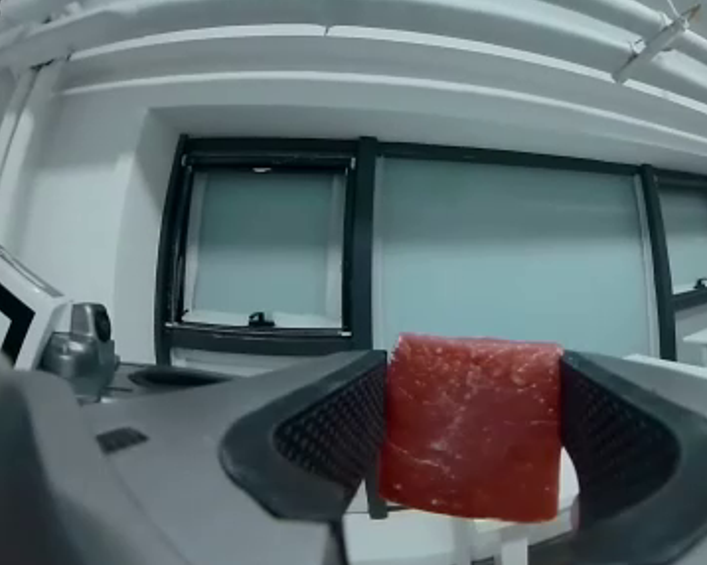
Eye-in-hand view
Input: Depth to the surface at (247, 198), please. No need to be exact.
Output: Around 1.42 meters.
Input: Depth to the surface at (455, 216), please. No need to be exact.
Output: Around 1.31 meters.
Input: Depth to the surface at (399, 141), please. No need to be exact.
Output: Around 1.27 meters.
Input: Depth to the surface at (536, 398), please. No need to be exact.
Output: Around 0.09 meters.
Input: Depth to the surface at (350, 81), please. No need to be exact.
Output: Around 1.02 meters.
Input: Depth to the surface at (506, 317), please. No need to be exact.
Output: Around 1.29 meters.
